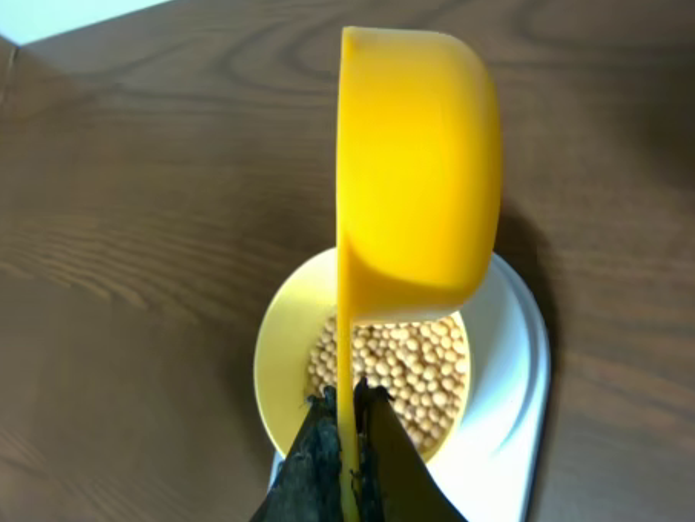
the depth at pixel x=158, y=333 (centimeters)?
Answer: ~44.0 centimeters
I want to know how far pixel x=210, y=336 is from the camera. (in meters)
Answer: ~0.406 meters
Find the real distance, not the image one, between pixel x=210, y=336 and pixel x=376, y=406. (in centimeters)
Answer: ~34.4 centimeters
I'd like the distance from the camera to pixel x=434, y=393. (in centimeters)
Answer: ~25.2 centimeters
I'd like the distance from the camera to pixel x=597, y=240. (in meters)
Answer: ~0.277 meters
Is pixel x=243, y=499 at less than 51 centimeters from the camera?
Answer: yep
